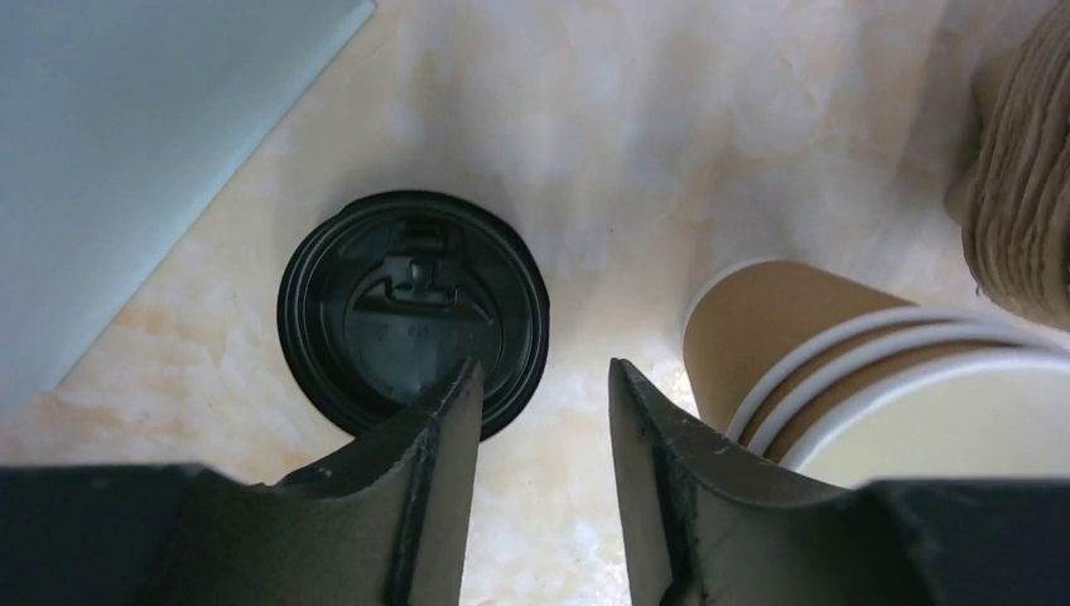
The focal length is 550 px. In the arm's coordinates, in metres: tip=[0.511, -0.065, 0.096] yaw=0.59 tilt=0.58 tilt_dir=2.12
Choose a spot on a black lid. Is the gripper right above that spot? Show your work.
Black lid: pixel (414, 289)
Going straight down, the gripper lands at: (540, 321)
Offset right in the picture ~ -0.045 m
Offset up in the picture ~ 0.010 m
Picture right, in the arm's axes = (cos(yaw), sin(yaw)) = (cos(0.59), sin(0.59)) = (0.831, 0.556)
Picture up, in the arm's axes = (-sin(yaw), cos(yaw)) = (-0.556, 0.831)
Move = offset right * picture right + offset up * picture up = -0.045 * (0.831, 0.556) + 0.010 * (-0.556, 0.831) = (-0.043, -0.017) m
New position = tip + move = (0.511, -0.065) + (-0.043, -0.017) = (0.468, -0.082) m
Distance to move = sqrt((-0.043)**2 + (-0.017)**2) = 0.046 m
Lined up (within 0.02 m)? 0.046 >= 0.02, so no
